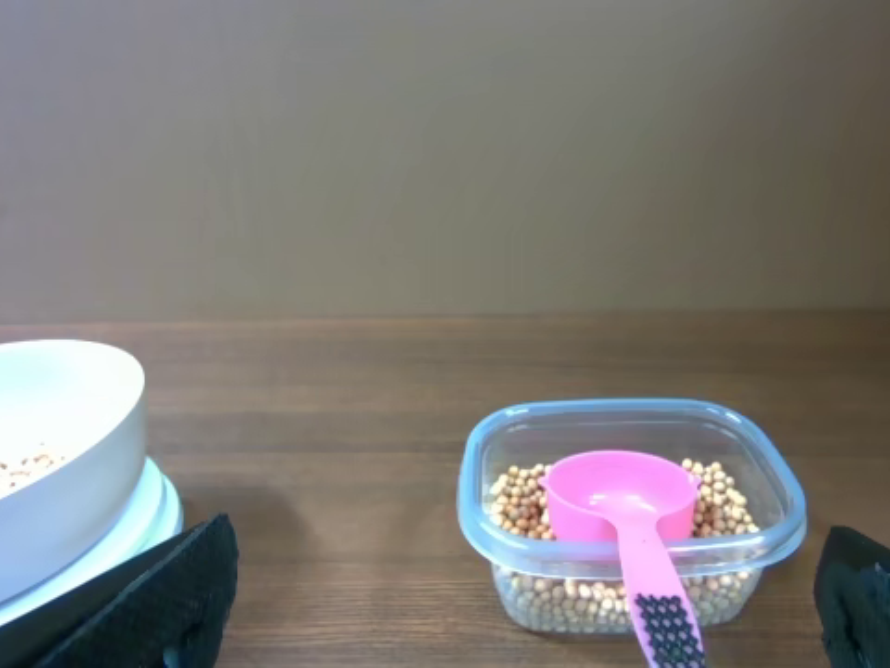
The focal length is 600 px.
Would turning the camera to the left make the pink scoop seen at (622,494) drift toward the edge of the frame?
Yes
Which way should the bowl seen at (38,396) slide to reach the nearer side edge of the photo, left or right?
Left
